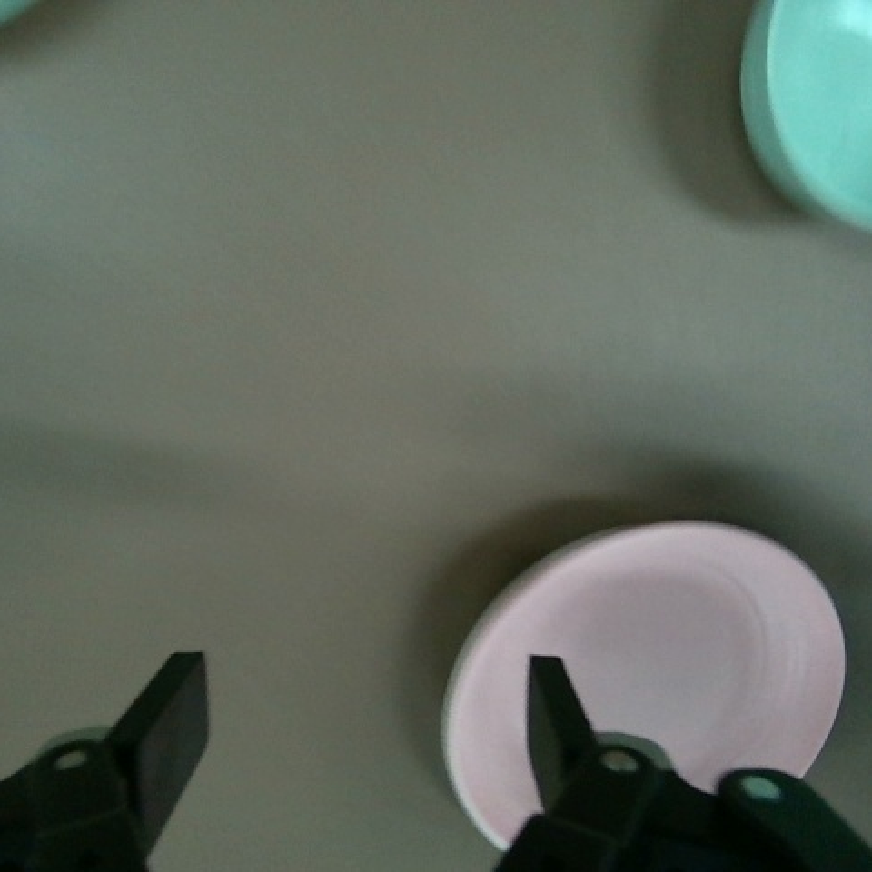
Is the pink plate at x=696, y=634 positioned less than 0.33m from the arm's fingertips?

Yes.

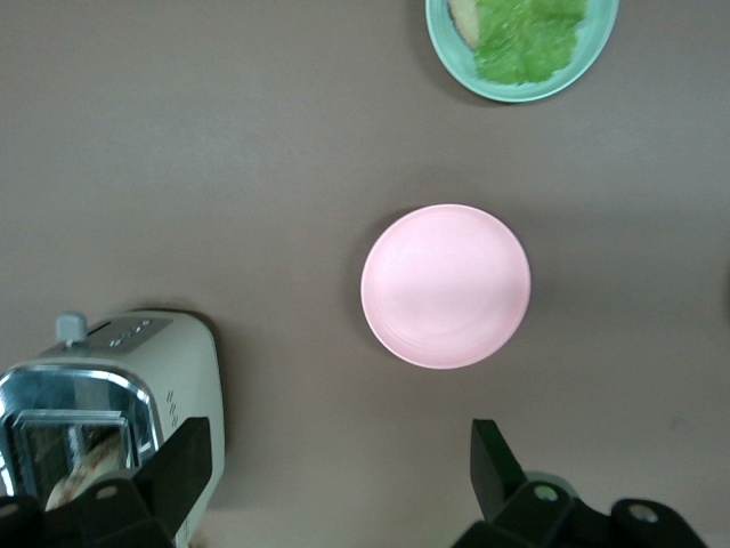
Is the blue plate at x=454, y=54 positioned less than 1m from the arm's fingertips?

Yes.

